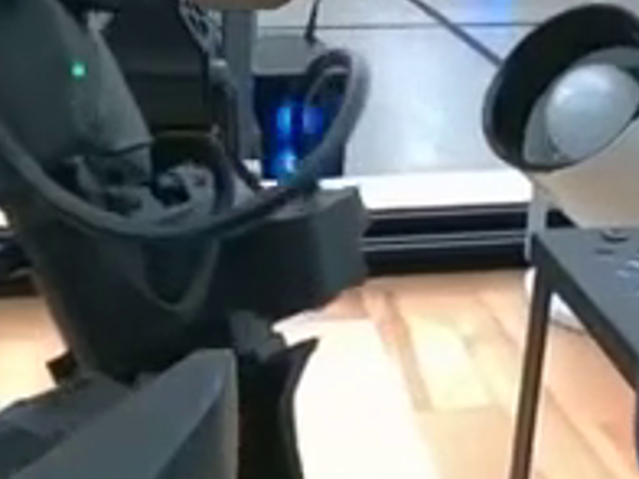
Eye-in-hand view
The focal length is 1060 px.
### Give the depth of point [614, 415] relative to the camera.
0.553 m

### Hey, which is nearer the camera, point [435, 389] or point [60, 63]?
point [60, 63]

### Relative to the camera, is point [200, 457] farther off than point [611, 122]?
no

### What's the camera depth reading for point [520, 327]?
0.645 m

### Point [200, 457] to point [438, 382], how far?
0.507 m

### Next, the distance between point [435, 389] and point [614, 415].
0.095 m

### Tell me the distance from the camera to point [438, 382].
0.583 m

